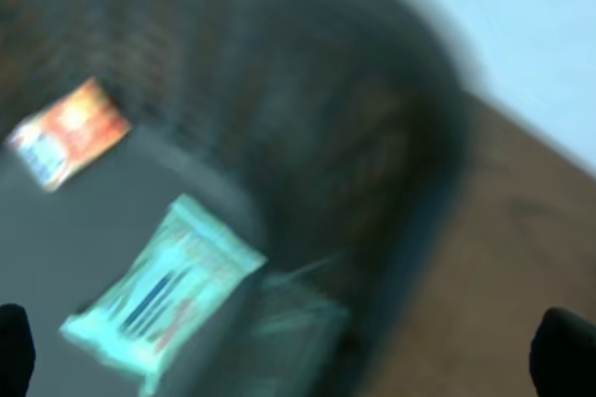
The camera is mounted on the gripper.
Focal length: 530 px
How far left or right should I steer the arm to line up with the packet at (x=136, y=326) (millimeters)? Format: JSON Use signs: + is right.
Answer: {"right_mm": -106}
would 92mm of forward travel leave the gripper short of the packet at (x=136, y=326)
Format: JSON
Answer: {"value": true}
